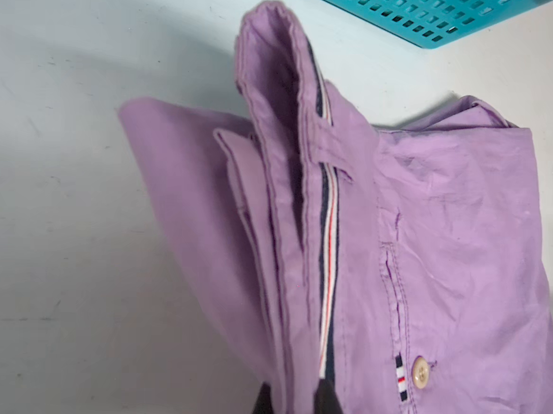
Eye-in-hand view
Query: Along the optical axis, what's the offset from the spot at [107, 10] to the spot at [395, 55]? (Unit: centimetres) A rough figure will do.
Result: 8 centimetres
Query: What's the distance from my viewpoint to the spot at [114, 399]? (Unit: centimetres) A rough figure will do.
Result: 14 centimetres
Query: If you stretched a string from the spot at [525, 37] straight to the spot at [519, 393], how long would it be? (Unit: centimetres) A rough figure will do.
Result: 37 centimetres
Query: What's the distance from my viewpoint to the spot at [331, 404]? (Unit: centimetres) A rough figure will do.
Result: 8 centimetres
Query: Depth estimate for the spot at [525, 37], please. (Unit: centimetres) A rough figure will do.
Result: 36 centimetres
